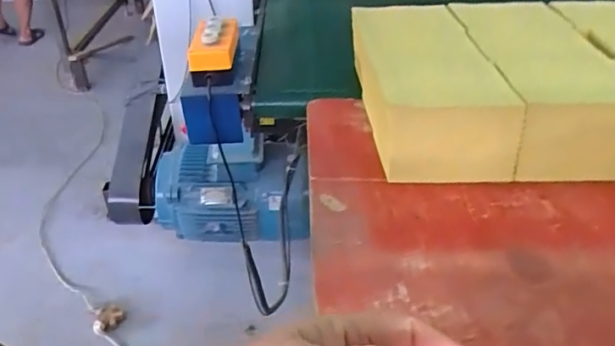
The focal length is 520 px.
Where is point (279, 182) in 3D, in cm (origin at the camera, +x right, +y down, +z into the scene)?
(-8.0, 2.4, 140.5)

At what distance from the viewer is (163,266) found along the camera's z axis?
172.7cm

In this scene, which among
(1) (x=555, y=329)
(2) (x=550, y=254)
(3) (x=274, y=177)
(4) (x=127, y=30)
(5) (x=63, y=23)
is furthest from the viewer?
(4) (x=127, y=30)

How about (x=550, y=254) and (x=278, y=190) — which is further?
(x=278, y=190)

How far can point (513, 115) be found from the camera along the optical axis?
0.646m

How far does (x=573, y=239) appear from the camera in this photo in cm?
63.7

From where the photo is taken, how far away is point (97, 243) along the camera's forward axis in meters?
1.762

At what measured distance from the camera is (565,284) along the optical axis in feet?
1.875

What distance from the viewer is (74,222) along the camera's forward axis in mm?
1830

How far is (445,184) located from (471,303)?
199 millimetres

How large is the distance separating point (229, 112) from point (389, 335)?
0.649 metres

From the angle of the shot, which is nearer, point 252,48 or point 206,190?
point 252,48

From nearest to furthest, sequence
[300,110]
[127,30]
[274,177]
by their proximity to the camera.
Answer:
[300,110] → [274,177] → [127,30]

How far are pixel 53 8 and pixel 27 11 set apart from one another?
0.288 meters

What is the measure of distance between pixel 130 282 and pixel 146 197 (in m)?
0.369

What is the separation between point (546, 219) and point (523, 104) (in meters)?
0.141

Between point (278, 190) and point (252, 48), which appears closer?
point (252, 48)

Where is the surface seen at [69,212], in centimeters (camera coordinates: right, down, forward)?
(-88.6, 15.0, 184.8)

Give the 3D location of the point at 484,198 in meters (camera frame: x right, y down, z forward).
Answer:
(0.219, 0.031, 0.686)

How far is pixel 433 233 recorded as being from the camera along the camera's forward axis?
2.071 ft

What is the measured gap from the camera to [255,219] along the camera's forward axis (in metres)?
1.489

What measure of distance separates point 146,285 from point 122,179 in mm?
368

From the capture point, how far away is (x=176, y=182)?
1.453 metres
